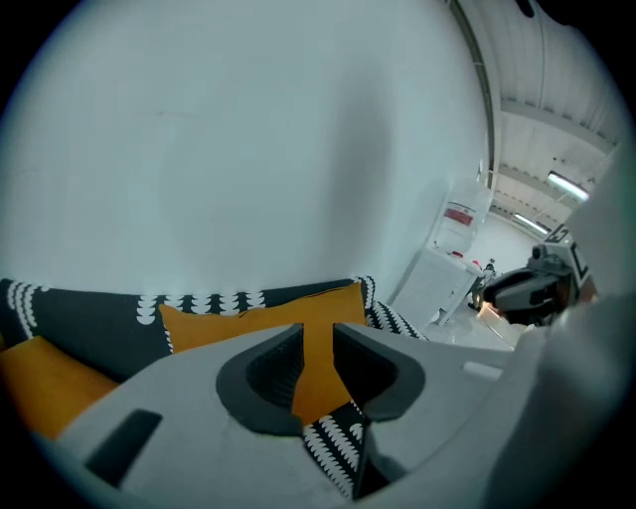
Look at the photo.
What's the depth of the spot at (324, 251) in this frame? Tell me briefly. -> Along the camera's viewing axis, the spot at (324, 251) is 45.1 centimetres out.
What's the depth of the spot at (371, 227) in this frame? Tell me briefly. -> Along the camera's viewing axis, the spot at (371, 227) is 51.6 centimetres out.
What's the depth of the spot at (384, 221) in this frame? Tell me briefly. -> Along the camera's viewing axis, the spot at (384, 221) is 54.0 centimetres out.
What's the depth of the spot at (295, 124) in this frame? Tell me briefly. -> Along the camera's viewing axis, the spot at (295, 124) is 24.8 centimetres out.
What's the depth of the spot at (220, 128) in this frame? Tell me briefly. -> Along the camera's viewing axis, the spot at (220, 128) is 18.9 centimetres out.
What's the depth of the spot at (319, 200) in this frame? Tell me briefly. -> Along the camera's viewing axis, the spot at (319, 200) is 36.1 centimetres out.
